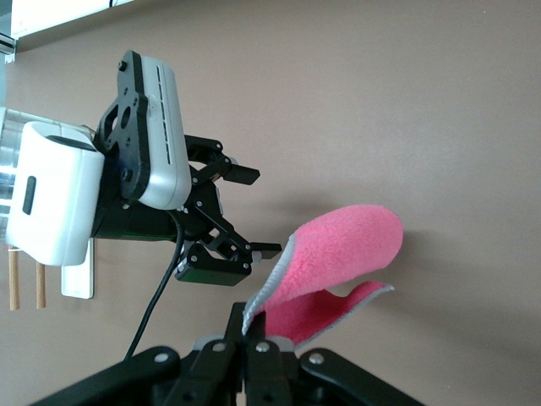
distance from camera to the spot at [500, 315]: 40 cm
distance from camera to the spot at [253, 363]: 11 cm
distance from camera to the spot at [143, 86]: 24 cm
